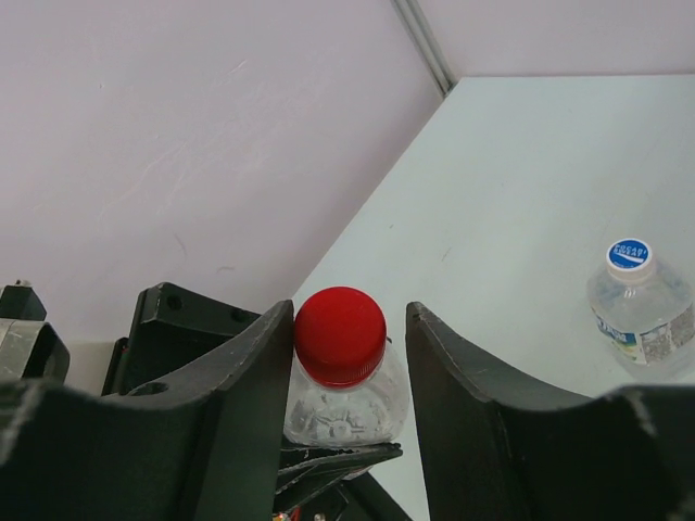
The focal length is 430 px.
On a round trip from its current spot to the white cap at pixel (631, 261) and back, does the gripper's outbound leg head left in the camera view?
no
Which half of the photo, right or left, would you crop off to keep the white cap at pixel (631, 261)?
left
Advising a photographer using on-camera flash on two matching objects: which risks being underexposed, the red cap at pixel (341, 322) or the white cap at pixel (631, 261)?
the white cap
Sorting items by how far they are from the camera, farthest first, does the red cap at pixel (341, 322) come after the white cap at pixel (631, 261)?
yes
